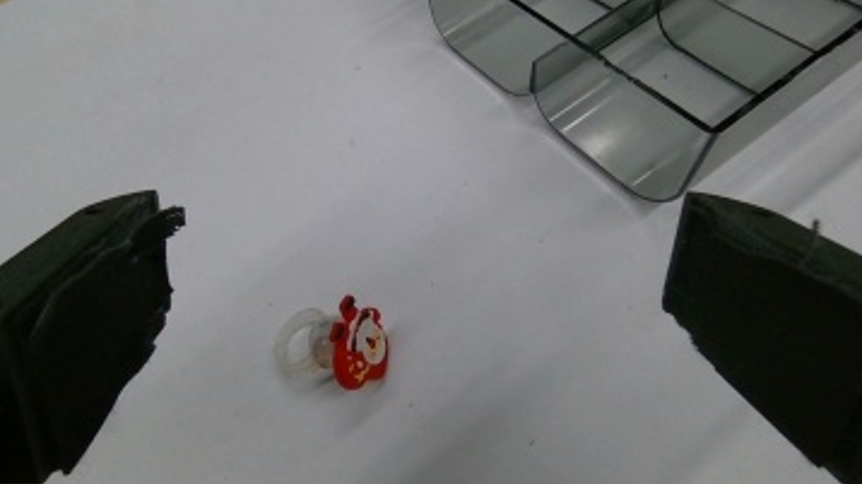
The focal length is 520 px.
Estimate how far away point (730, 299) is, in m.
0.077
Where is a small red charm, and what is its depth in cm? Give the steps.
Location: (357, 338)
Opposite edges: (358, 309), (358, 386)
Span in the image = 386 - 309 = 77 px
True span ≈ 2.1 cm
Depth = focal length · true span / span in the image = 520 · 2.1 / 77 = 14.2 cm
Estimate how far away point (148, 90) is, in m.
0.241
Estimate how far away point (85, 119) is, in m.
0.239
